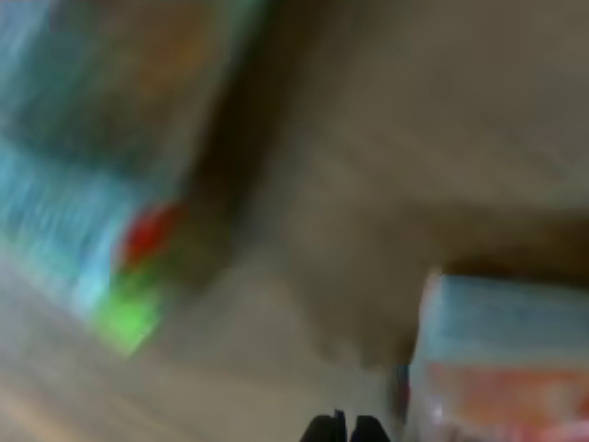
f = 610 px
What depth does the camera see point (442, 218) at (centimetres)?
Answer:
9cm
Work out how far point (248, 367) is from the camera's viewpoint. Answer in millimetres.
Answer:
112mm
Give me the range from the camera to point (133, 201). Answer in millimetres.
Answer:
83mm
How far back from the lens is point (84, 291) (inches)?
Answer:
4in
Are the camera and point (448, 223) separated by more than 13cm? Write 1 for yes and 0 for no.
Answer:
0
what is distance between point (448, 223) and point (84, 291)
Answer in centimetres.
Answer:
5cm
